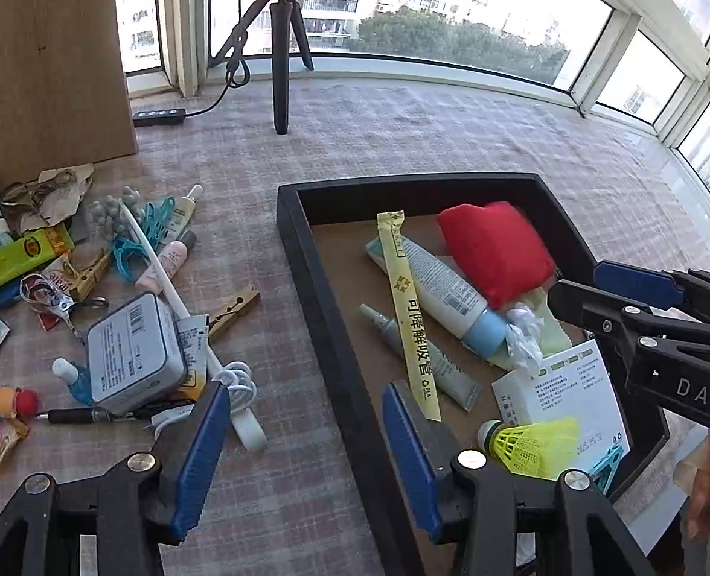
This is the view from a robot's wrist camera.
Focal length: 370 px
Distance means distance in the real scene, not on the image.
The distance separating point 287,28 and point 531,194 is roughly 337 mm.
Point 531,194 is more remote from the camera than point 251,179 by 57 mm.
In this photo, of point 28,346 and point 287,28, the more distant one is point 287,28.
